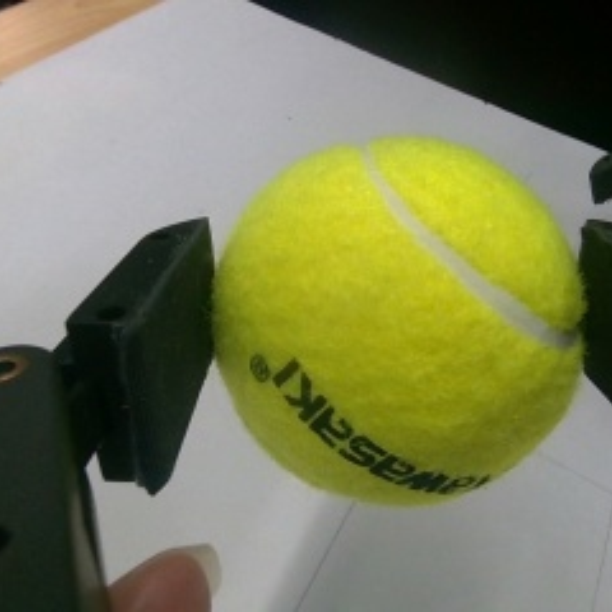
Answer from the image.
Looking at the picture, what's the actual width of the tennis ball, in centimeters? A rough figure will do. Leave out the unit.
6

